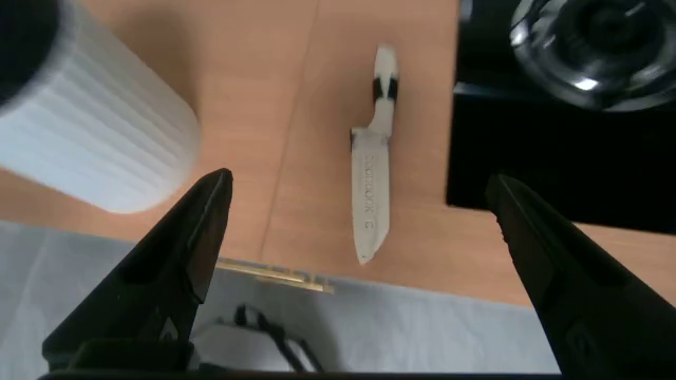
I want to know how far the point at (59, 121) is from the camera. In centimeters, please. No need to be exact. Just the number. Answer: 26
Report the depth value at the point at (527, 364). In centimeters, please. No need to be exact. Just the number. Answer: 101
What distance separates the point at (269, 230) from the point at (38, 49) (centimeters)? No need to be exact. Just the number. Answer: 25
